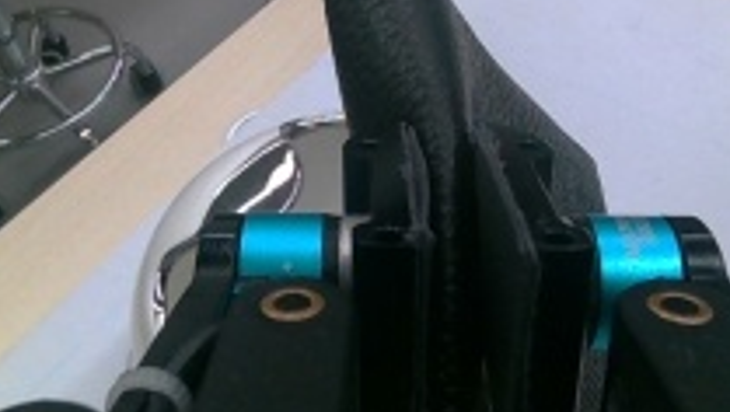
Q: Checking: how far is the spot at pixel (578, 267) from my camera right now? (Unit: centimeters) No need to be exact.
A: 8 cm
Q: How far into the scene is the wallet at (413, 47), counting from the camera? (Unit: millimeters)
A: 123 mm
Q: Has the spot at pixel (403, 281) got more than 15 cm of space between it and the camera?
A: no
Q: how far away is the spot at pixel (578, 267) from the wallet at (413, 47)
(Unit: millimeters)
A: 55 mm
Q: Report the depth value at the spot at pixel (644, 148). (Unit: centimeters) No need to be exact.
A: 38 cm
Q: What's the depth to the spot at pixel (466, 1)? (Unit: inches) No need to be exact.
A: 18 in
